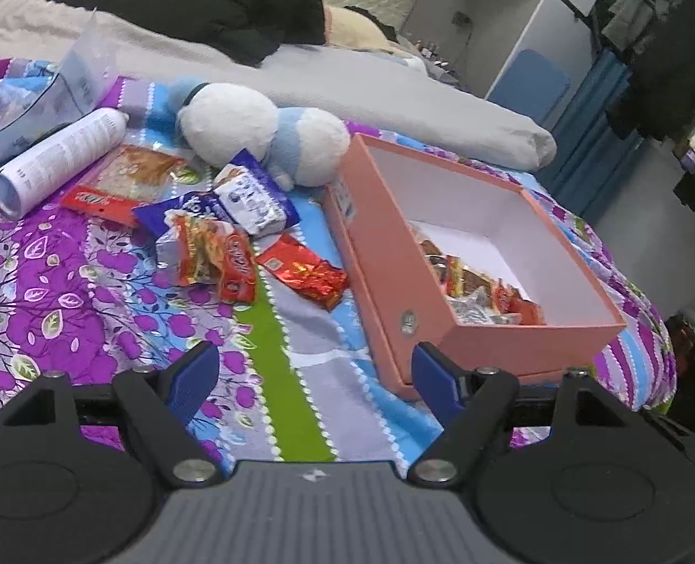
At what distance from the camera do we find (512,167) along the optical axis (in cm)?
110.3

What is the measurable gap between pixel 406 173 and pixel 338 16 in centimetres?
91.2

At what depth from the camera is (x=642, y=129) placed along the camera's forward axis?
1.376m

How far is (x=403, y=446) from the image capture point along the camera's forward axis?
1.133ft

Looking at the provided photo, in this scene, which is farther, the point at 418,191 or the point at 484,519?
the point at 418,191

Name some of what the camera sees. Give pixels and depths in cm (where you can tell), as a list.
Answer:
- patterned bedspread (17, 304): 25.6 cm
- clear plastic bag (17, 108)

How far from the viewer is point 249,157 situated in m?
0.468

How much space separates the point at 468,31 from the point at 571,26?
24.84 inches

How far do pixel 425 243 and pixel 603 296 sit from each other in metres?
0.275

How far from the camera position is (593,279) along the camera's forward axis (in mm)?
517

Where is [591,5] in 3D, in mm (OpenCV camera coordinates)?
(1442, -1522, 1611)

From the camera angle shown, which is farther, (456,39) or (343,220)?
(456,39)

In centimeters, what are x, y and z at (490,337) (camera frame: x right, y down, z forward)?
(12.3, 4.9, 33.5)

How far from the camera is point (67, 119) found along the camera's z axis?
1.210 feet

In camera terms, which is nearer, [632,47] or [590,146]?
[632,47]

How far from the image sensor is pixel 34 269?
0.282m

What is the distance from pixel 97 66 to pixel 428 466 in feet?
1.763

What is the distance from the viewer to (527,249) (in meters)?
0.634
